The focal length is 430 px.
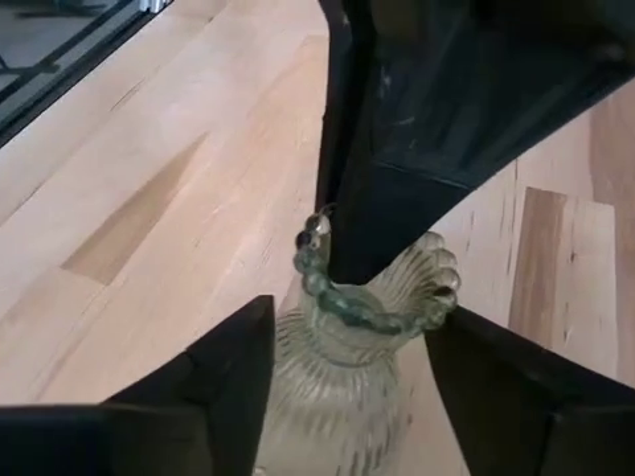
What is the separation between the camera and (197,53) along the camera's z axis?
33.8cm

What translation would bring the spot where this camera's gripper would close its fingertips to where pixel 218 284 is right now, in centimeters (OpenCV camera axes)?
(-5.8, 0.4, 9.8)

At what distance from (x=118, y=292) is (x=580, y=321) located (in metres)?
0.215

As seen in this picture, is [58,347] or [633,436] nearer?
[633,436]

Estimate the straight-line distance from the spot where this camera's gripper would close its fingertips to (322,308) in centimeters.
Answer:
0.8

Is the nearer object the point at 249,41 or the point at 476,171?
the point at 476,171

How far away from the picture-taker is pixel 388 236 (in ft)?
0.338

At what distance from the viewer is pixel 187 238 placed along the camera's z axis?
225mm

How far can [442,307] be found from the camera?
9.6 centimetres

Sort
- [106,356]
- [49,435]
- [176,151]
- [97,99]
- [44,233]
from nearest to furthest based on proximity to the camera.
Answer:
1. [49,435]
2. [106,356]
3. [44,233]
4. [176,151]
5. [97,99]

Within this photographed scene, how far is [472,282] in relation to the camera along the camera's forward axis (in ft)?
0.666

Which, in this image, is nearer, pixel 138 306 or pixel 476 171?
pixel 476 171

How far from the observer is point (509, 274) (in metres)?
0.205

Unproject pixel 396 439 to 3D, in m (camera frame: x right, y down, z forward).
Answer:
(0.030, 0.078, 0.162)

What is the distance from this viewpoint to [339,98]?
0.104 meters

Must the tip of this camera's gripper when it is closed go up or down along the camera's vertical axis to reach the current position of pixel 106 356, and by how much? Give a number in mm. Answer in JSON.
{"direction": "down", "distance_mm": 34}

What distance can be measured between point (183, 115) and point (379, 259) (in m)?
0.230

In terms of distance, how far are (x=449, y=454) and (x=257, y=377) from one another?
0.112 meters

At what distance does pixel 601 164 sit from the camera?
0.247 metres

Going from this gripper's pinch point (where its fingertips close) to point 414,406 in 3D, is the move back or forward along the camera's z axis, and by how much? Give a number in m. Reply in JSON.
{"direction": "forward", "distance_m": 0.060}

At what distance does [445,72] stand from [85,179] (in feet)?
0.794

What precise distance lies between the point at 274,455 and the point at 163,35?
0.344 meters

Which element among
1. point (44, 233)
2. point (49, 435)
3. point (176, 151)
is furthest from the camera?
point (176, 151)

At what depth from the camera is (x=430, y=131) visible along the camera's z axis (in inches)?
3.40

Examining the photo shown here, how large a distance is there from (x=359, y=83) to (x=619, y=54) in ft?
0.165

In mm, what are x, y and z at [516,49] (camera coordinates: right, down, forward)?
(37, -35, 78)

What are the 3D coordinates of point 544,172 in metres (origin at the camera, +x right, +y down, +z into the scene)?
(0.131, -0.038, 0.245)
